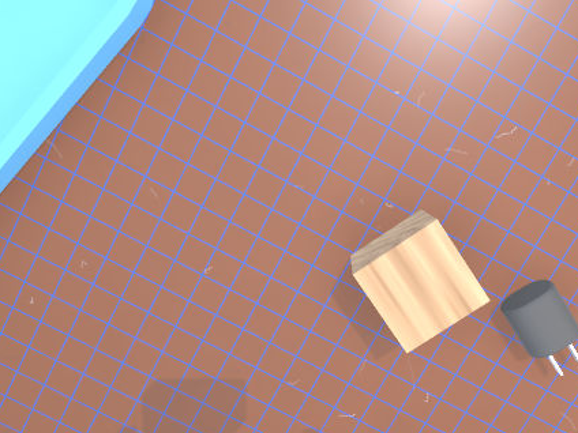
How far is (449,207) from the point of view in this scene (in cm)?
28.6

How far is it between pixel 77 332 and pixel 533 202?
11.00 inches

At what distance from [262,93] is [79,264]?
5.76 inches

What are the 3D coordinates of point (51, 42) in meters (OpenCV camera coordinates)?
(-0.128, -0.094, 0.294)

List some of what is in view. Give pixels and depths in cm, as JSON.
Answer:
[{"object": "cube", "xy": [417, 279], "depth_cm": 24.4}, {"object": "plug", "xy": [541, 320], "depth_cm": 26.3}]

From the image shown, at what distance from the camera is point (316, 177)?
0.956ft

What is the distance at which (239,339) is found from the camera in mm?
307

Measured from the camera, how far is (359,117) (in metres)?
0.285

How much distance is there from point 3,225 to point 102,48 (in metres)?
0.120

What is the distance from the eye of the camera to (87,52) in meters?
0.277

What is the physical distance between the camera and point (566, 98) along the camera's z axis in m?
0.273

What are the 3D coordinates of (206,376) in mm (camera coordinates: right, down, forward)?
(-50, 97, 311)

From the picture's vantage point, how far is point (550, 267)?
28.4 centimetres

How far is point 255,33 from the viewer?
0.937ft

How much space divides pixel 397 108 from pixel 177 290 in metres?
0.165
